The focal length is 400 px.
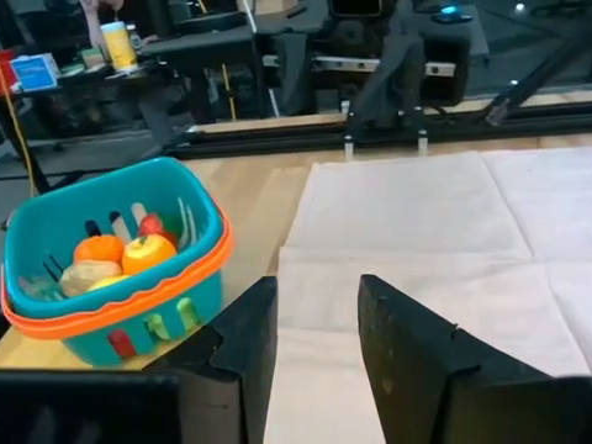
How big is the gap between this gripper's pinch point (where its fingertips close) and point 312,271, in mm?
277

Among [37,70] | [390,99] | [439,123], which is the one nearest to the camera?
[390,99]

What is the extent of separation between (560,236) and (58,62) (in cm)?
233.9

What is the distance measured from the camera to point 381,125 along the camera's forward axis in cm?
59.4

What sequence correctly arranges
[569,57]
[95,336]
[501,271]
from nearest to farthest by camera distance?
[95,336], [501,271], [569,57]

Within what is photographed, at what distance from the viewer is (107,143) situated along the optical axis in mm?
3326

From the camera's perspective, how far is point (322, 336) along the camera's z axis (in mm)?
316

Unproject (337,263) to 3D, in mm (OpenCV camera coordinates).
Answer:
(40, 40, 391)

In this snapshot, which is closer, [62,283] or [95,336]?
[95,336]

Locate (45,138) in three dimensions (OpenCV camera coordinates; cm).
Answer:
(-223.9, -74.2, 347.4)

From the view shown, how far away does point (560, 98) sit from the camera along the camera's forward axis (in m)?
0.640

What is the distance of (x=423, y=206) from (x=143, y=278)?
31.3 cm

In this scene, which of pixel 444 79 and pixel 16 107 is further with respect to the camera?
pixel 16 107

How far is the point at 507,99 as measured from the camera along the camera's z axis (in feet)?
1.797

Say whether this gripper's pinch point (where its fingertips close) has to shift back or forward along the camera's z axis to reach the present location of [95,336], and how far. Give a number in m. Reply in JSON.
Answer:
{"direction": "forward", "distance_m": 0.171}

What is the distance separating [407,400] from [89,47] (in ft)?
7.736

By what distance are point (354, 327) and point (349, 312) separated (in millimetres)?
16

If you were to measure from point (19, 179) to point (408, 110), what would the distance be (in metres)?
3.493

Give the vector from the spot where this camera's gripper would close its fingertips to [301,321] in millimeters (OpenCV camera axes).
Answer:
(-2, 63, 223)

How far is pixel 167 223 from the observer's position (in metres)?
0.454

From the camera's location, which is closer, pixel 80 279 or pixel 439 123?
pixel 80 279

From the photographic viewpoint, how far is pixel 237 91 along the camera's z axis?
7.491 feet

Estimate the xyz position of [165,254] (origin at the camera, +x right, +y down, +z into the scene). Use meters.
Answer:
(-0.124, 0.031, 0.376)

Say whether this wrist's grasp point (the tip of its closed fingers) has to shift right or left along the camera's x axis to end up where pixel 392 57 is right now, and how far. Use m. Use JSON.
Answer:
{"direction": "right", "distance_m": 0.067}

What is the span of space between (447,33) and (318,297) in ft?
0.768

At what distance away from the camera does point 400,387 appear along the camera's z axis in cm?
7.6

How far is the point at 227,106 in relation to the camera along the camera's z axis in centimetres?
226.6
